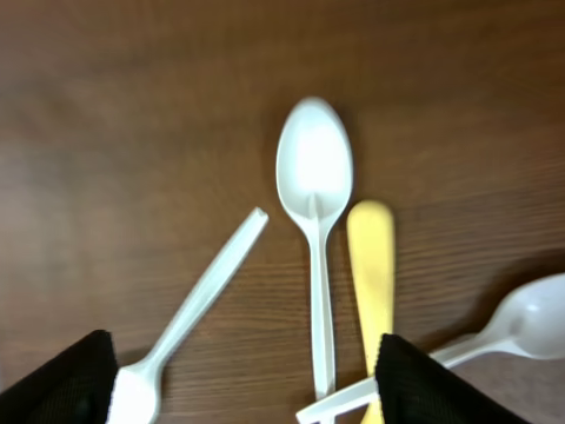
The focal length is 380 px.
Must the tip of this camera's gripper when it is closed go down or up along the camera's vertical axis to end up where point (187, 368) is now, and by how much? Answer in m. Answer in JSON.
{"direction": "down", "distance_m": 0.052}

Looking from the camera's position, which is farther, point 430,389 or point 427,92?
point 427,92

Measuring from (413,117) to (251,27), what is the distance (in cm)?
9.6

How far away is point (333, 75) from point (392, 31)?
37 mm

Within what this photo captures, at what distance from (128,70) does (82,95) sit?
0.098 feet

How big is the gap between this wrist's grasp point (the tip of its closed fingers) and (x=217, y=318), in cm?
11.8

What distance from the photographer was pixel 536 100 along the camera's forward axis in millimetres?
201

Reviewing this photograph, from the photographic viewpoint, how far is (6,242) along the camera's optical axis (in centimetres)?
20.6

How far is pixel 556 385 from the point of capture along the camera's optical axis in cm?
20.7

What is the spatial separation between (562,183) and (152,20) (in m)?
0.227

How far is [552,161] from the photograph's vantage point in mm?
202

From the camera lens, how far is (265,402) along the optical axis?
20.8 centimetres

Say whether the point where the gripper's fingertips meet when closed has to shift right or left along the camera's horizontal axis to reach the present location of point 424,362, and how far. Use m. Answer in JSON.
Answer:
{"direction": "right", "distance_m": 0.038}

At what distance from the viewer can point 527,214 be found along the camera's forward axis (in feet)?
0.667

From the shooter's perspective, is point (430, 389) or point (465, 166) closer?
point (430, 389)

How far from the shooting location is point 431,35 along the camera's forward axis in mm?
200

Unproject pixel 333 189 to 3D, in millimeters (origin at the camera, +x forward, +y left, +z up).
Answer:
(193, -25, 11)

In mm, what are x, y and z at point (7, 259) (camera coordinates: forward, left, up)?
(206, 160, -28)

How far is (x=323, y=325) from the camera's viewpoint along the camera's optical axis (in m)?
0.204

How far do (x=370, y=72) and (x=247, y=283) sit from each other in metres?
0.127

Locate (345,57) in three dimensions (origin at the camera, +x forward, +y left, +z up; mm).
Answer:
(200, -32, 80)

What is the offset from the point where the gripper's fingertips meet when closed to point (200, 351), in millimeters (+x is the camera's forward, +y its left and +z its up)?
(113, 36, -43)

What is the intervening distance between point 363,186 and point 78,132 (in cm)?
15.9

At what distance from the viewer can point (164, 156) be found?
203 millimetres
